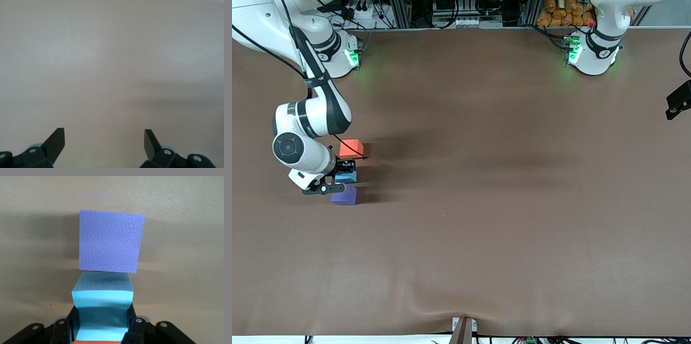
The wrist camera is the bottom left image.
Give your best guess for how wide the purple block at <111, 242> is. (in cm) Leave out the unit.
5.8

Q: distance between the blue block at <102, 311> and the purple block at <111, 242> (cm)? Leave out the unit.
6.9

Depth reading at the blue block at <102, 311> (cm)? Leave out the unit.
13.3

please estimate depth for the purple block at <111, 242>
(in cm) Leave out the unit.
13.1

